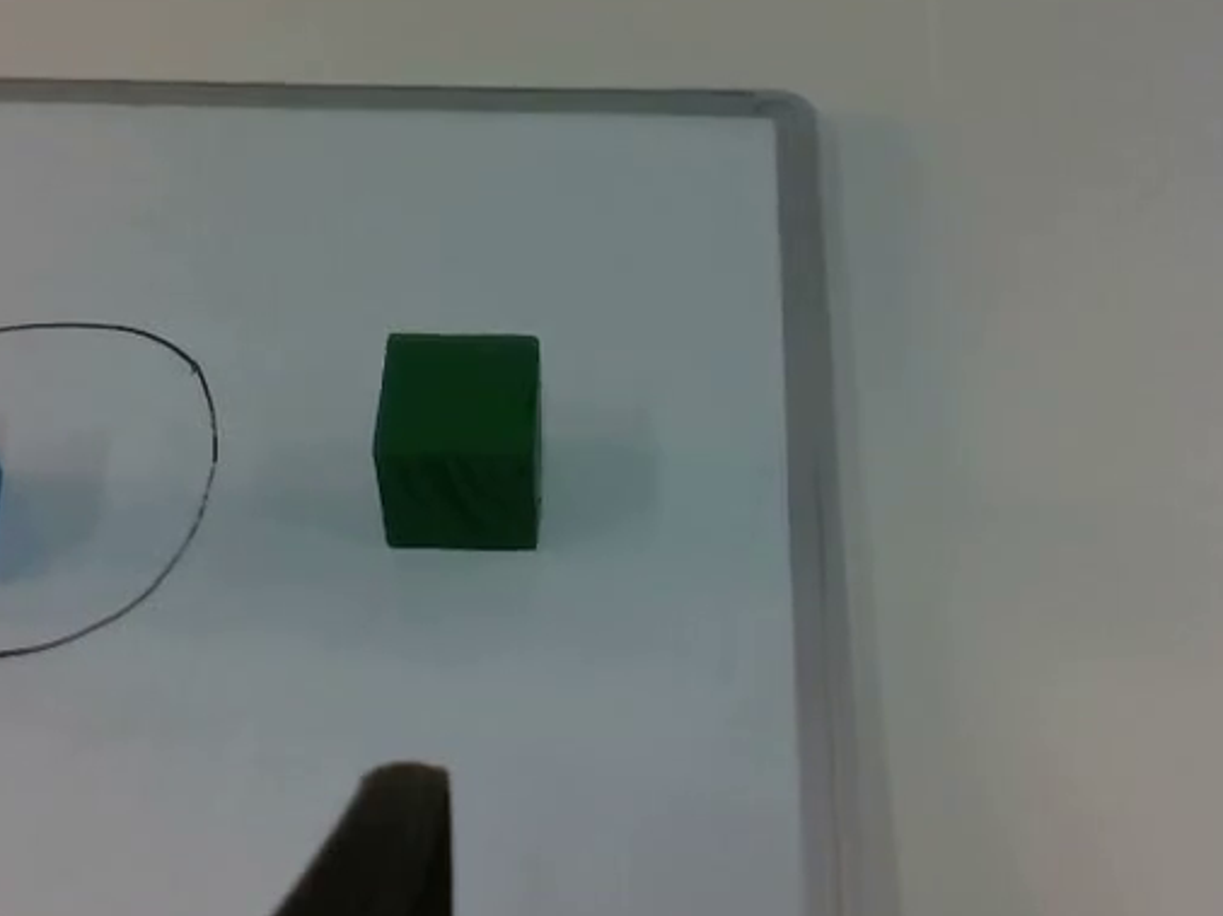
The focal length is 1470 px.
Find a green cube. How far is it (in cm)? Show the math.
Position in the image: (455, 445)
Endpoints: (458, 337), (458, 547)
Apparent size = 547 - 337 = 210 px
Real size ≈ 6.7 cm
Depth = focal length × real size / apparent size = 1470 × 6.7 / 210 = 46.9 cm
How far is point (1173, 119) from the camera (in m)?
0.602
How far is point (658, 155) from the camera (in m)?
0.601
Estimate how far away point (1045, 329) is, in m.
0.530
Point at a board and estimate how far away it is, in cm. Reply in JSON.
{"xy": [138, 784], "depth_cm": 43.0}
